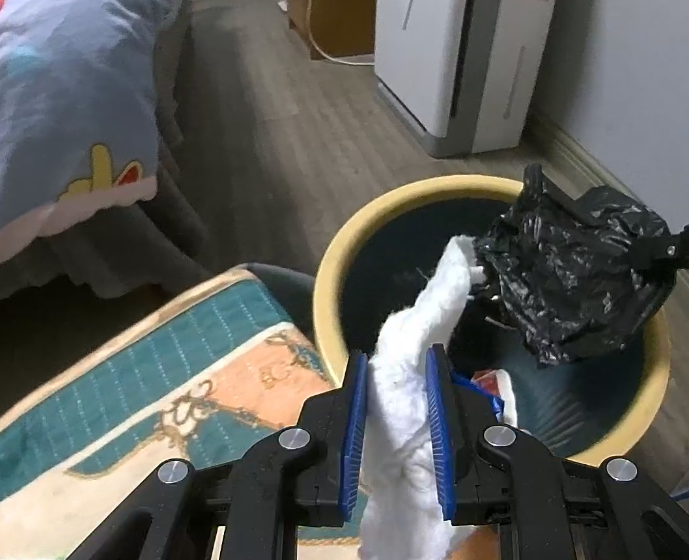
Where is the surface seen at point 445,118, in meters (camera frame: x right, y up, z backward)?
(0.196, 0.321, -0.733)

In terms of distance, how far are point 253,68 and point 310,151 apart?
57.2 centimetres

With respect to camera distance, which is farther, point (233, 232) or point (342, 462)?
point (233, 232)

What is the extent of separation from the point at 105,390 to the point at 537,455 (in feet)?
0.942

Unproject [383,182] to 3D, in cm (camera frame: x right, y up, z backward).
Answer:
(7.4, 18.8, -75.5)

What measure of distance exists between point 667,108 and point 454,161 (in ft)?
1.494

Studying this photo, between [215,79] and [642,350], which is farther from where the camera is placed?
[215,79]

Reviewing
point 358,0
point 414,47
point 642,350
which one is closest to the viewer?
point 642,350

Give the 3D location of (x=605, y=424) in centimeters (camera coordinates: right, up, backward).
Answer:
(18.3, -10.8, -23.0)

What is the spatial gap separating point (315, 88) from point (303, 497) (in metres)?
1.131

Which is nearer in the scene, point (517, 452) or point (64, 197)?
point (517, 452)

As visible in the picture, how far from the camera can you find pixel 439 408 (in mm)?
86

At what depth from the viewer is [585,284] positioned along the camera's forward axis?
0.192 meters

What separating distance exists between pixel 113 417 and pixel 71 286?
49.4 centimetres

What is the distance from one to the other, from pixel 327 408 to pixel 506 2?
2.454ft

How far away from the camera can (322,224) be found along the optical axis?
0.686 meters

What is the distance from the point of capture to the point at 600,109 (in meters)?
0.622

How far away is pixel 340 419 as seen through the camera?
0.280 feet

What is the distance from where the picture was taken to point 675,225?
53.2 centimetres

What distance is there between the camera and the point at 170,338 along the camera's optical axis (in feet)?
0.905

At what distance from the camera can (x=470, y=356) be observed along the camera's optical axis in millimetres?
478

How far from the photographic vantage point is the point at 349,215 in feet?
2.298

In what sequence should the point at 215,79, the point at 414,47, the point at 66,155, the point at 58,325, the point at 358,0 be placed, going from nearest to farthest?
the point at 66,155, the point at 58,325, the point at 414,47, the point at 358,0, the point at 215,79
